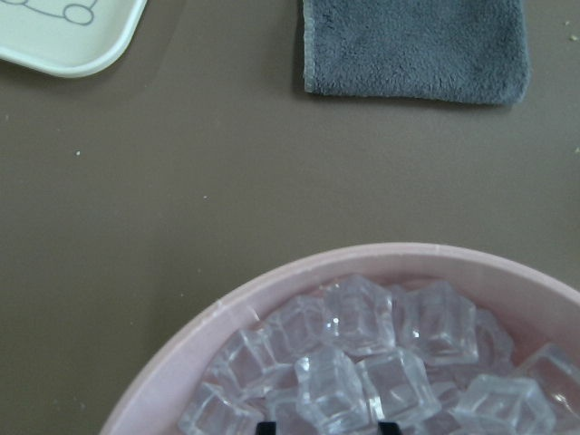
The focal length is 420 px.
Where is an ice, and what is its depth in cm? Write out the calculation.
Pixel: (331, 399)
Endpoints: (298, 398), (359, 383)
Apparent size = √((359 − 298)² + (398 − 383)²) = 63 px
True size ≈ 2.3 cm
Depth = focal length × true size / apparent size = 420 × 2.3 / 63 = 15.3 cm
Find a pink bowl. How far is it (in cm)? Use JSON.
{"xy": [536, 307], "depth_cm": 14.4}
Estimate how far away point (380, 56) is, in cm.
22.9
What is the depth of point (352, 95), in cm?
23.9
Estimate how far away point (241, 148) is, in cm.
23.6
